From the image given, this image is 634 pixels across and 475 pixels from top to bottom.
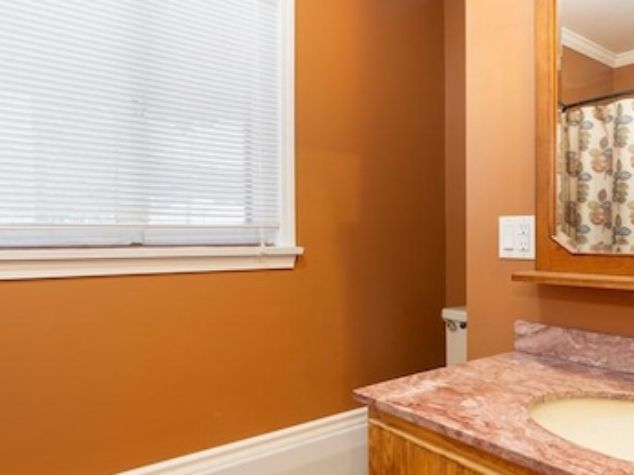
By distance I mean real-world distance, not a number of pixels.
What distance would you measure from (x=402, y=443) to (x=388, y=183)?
163 cm

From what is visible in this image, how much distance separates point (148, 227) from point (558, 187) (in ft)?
4.55

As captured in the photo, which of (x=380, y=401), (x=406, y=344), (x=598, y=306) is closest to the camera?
(x=380, y=401)

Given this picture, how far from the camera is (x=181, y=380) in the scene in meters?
1.97

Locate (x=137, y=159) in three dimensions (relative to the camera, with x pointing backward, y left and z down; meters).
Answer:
(-1.89, 0.62, -0.28)

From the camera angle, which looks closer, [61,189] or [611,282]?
[611,282]

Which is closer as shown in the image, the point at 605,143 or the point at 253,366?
the point at 605,143

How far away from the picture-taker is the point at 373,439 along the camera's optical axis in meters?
1.09

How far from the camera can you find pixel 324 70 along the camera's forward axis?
2272 mm

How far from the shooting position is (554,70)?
131 cm

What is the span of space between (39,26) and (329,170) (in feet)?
3.80

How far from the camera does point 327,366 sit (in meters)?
2.32

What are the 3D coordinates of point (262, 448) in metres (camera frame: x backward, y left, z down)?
(-2.11, 0.21, 0.86)

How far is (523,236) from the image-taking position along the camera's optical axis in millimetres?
1421

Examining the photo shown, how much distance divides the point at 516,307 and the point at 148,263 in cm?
127

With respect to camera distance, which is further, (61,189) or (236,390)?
(236,390)

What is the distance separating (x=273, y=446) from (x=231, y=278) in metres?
0.72

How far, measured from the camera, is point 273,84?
216 centimetres

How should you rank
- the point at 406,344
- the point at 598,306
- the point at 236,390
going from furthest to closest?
the point at 406,344 > the point at 236,390 > the point at 598,306

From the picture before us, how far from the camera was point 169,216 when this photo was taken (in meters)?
1.95

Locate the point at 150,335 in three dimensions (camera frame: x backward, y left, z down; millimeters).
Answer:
(-1908, 583, 351)

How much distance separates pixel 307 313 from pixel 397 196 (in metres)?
0.75

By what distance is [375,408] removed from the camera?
3.52 ft
